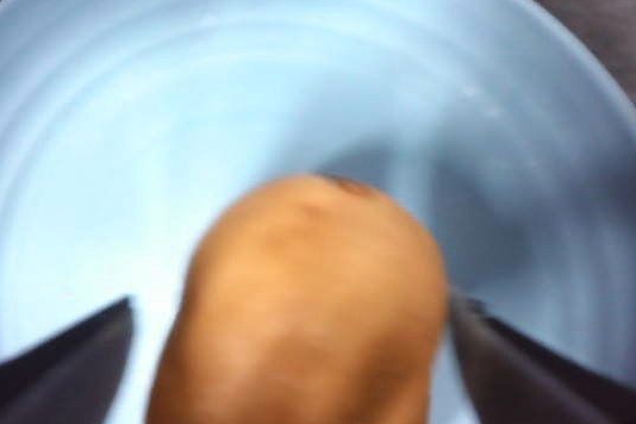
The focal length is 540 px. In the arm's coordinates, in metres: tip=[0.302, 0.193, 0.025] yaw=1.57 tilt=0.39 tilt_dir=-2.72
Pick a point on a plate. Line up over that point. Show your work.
Plate: pixel (180, 64)
Spot straight below the gripper: (293, 309)
Gap right in the picture ~ -0.032 m
Gap up in the picture ~ 0.062 m
Picture right, in the arm's axes = (cos(yaw), sin(yaw)) = (cos(1.57), sin(1.57)) = (0.001, 1.000)
Picture up, in the arm's axes = (-sin(yaw), cos(yaw)) = (-1.000, 0.001)
Move = gap right * picture right + gap up * picture up = -0.032 * (0.001, 1.000) + 0.062 * (-1.000, 0.001) = (-0.062, -0.032) m
Target = tip + move = (0.302, 0.193) + (-0.062, -0.032) = (0.240, 0.161) m
Distance to move = sqrt((-0.062)**2 + (-0.032)**2) = 0.070 m
Lined up before moving (within 0.02 m)? 0.070 >= 0.02, so no
